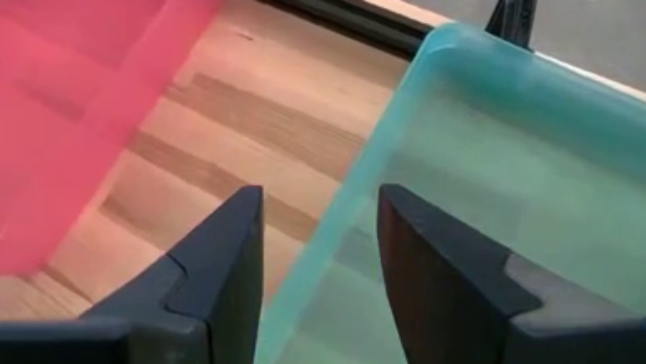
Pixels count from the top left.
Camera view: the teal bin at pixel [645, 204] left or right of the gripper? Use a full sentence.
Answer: The teal bin at pixel [645, 204] is positioned to the gripper's right.
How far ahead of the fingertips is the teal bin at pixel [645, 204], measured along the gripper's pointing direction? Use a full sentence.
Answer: The fingertips would come level with the teal bin at pixel [645, 204] after a forward move of 18 cm.
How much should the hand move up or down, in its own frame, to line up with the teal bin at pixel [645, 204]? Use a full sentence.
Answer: The TCP, moving up or down in gripper coordinates to center on the teal bin at pixel [645, 204], needs to go 10 cm down.
